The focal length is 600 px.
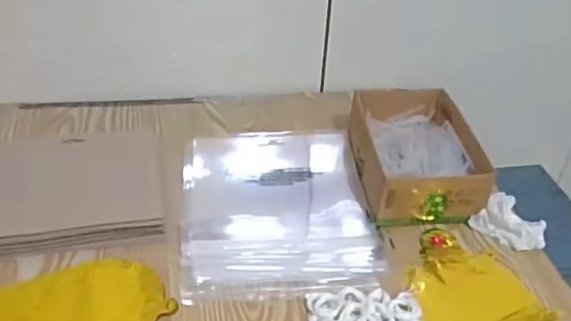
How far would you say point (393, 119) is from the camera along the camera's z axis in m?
0.778

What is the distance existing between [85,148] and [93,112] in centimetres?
10.5

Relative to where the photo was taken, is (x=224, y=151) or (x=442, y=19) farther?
(x=442, y=19)

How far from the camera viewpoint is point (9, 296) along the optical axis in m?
0.566

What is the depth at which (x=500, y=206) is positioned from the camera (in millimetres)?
659

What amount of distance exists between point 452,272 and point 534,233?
107 mm

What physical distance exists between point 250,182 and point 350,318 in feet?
0.744

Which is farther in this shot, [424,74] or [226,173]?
[424,74]

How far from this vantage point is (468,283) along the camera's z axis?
60.8 centimetres

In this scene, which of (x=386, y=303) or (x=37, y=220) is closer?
(x=386, y=303)

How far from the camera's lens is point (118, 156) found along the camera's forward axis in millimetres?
726

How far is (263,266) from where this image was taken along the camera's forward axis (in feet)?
2.022

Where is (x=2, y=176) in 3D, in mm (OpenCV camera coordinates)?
(-325, 18, 686)

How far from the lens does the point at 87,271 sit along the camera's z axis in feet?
1.939

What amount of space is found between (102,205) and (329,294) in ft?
0.893

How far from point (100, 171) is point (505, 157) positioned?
78.4cm

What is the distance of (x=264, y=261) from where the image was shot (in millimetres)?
622

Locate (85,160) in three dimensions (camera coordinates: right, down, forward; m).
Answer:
(-0.241, 0.000, 0.717)

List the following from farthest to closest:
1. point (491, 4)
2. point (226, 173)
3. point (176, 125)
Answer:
point (491, 4), point (176, 125), point (226, 173)

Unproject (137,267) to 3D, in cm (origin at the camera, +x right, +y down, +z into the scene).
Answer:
(-14.4, 10.5, 58.2)

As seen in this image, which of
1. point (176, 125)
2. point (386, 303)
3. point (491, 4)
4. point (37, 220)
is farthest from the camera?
point (491, 4)

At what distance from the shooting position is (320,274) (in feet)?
2.000
